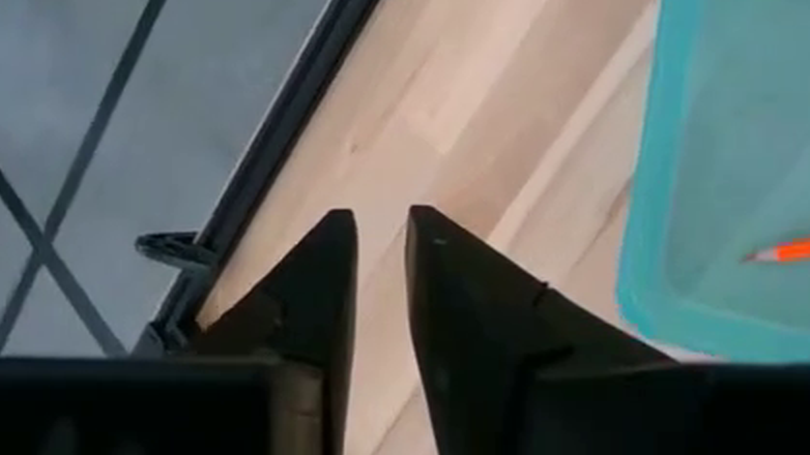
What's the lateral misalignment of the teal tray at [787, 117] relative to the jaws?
right by 8.1 inches
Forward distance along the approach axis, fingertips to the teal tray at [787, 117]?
7.0 inches
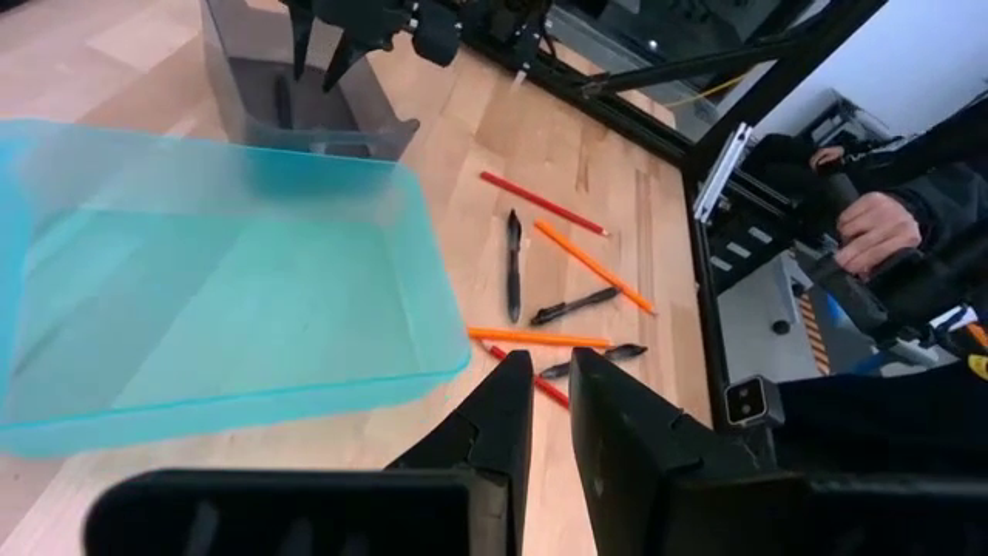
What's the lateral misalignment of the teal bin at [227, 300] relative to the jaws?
left by 8.0 inches
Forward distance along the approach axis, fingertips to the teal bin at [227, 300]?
9.0 inches
